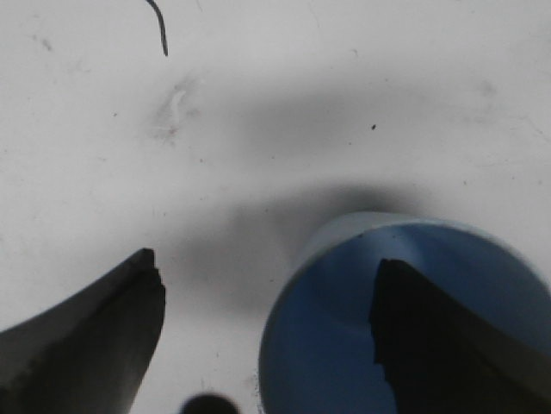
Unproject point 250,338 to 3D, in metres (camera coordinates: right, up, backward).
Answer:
(-0.012, -0.067, -0.188)

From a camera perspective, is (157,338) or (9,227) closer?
(157,338)

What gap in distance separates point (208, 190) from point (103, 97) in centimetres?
6.0

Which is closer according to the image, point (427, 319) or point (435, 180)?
point (427, 319)

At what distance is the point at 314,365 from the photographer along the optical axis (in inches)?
6.13

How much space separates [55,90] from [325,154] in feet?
0.396

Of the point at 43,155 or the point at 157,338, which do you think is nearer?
the point at 157,338

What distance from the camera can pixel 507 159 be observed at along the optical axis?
0.590ft

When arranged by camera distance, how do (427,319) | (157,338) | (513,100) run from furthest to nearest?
(513,100), (157,338), (427,319)

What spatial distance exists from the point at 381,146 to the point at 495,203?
54mm

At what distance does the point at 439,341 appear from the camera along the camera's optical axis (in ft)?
0.284

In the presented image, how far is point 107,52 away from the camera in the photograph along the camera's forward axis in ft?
0.601

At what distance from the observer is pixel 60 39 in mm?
184

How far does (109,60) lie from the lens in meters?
0.183

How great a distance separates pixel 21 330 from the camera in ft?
0.242

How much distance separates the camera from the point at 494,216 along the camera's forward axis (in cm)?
18.1

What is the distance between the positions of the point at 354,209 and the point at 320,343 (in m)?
0.057

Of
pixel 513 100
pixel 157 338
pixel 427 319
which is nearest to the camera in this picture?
pixel 427 319

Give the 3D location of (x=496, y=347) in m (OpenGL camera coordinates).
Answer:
(0.039, -0.028, -0.075)

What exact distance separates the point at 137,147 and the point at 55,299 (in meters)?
0.078

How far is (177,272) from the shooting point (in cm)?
18.8

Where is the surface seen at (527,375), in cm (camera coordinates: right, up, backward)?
(3.9, -2.9, -6.6)

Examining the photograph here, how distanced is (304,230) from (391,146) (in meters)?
0.052
